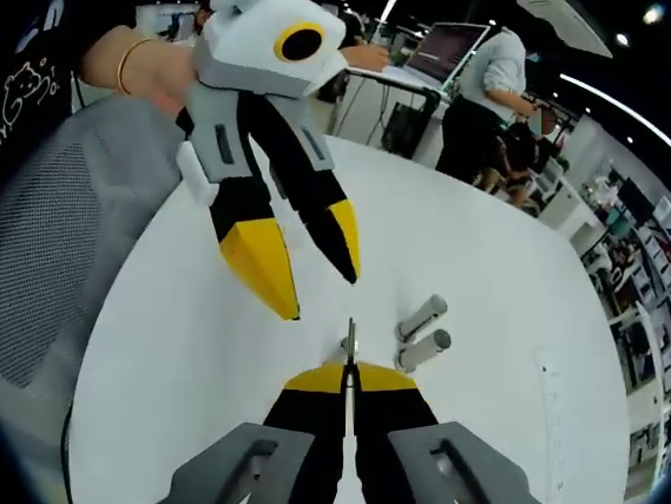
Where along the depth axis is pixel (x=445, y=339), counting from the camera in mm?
182 mm
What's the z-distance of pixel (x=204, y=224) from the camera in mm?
272 mm
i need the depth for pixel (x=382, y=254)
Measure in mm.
320 mm
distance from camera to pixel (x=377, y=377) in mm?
93 mm
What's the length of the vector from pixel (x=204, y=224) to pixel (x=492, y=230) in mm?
528 mm
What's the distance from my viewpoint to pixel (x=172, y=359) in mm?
170 mm
